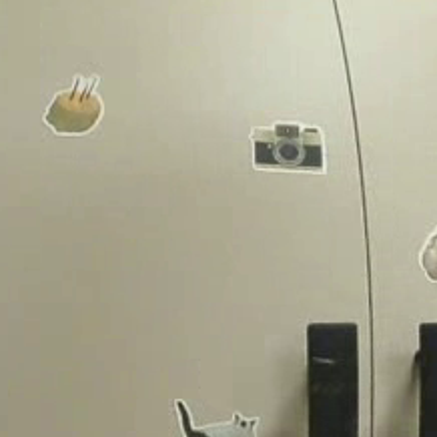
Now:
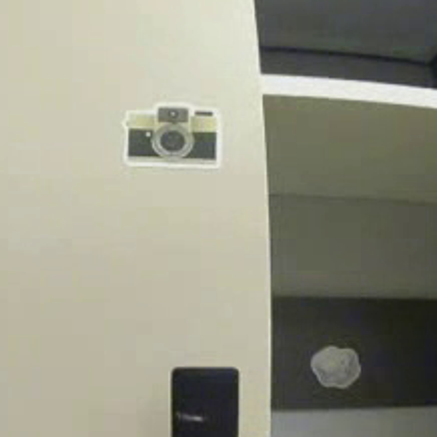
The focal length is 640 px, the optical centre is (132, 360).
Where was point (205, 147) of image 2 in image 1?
[314, 157]
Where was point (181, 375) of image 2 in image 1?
[314, 329]
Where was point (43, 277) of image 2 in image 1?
[194, 262]
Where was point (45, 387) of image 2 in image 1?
[199, 351]
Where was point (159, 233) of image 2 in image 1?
[285, 227]
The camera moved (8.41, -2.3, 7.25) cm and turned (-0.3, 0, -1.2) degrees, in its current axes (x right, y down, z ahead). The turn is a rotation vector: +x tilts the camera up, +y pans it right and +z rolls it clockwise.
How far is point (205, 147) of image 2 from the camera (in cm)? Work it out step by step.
In image 1: (314, 157)
Lens distortion: too large to triangulate
Estimated depth ≈ 31.0 cm
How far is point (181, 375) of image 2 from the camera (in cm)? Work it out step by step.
In image 1: (314, 329)
Lens distortion: too large to triangulate
Estimated depth ≈ 27.5 cm
